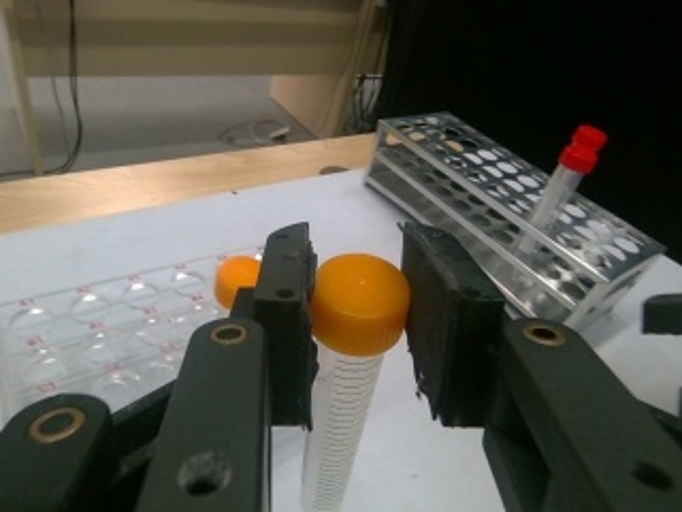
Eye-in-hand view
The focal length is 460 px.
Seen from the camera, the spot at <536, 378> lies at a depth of 6.4 centimetres.
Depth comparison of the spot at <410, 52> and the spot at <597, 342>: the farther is the spot at <410, 52>.
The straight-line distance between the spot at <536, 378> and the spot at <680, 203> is 111.8 centimetres.
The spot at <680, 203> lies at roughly 96.6 centimetres from the camera.
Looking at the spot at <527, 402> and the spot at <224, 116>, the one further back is the spot at <224, 116>.
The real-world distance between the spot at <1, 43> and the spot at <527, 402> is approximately 289.5 centimetres.
